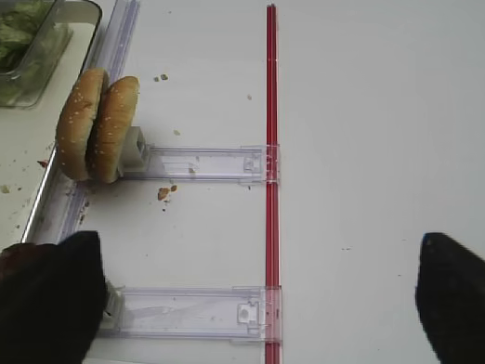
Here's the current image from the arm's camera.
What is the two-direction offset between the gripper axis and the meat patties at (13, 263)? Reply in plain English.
The sideways and vertical offset from the gripper's axis to the meat patties at (13, 263) is 153 mm to the left and 101 mm down.
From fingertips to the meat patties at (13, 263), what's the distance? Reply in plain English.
The Euclidean distance from the gripper fingertips to the meat patties at (13, 263) is 230 mm.
